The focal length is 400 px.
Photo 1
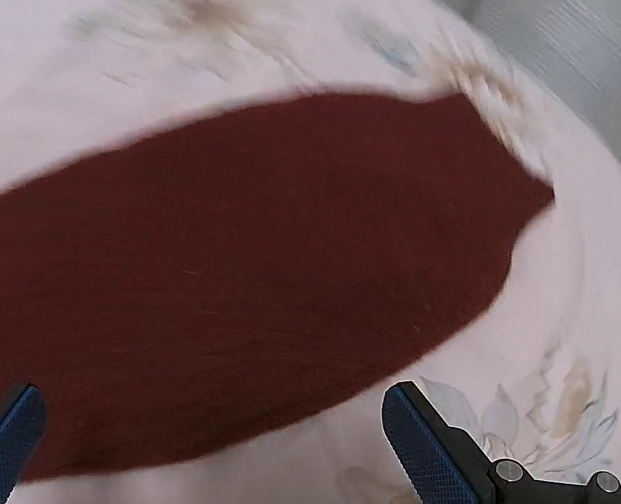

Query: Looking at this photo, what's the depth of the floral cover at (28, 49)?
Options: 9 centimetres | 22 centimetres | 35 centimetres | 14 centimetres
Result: 22 centimetres
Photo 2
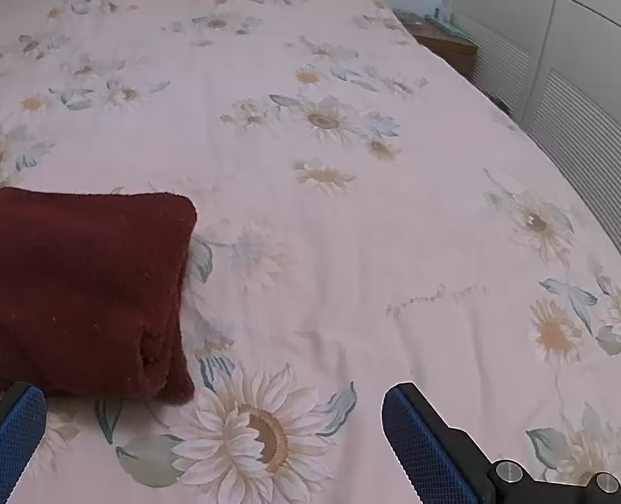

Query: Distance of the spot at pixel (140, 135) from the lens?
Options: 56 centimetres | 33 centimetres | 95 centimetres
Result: 56 centimetres
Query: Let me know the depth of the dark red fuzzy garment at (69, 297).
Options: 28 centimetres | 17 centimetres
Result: 28 centimetres
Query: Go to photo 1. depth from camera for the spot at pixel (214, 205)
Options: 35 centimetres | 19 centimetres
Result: 19 centimetres
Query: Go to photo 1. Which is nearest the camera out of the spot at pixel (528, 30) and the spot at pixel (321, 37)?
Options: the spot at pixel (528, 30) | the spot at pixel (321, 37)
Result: the spot at pixel (321, 37)
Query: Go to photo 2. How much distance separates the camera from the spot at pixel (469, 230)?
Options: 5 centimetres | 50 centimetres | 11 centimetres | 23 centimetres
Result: 50 centimetres
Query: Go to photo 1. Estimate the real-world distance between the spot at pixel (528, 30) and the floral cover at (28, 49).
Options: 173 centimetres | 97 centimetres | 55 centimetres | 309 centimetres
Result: 97 centimetres
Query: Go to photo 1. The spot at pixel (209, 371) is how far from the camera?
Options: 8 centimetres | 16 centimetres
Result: 16 centimetres
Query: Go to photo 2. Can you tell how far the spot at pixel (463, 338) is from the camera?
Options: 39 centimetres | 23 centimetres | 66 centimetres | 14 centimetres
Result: 39 centimetres
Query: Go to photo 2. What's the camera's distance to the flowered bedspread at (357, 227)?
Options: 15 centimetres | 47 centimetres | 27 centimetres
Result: 47 centimetres
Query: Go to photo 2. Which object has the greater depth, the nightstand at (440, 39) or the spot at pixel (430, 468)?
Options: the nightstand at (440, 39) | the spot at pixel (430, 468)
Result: the nightstand at (440, 39)
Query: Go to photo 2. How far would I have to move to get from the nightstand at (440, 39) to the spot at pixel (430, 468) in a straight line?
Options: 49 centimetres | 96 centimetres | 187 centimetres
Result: 187 centimetres
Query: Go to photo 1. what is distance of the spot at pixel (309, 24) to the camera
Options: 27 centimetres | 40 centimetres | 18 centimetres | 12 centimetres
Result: 27 centimetres
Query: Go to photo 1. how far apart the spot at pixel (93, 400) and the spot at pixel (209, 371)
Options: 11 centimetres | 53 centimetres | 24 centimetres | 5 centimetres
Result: 5 centimetres
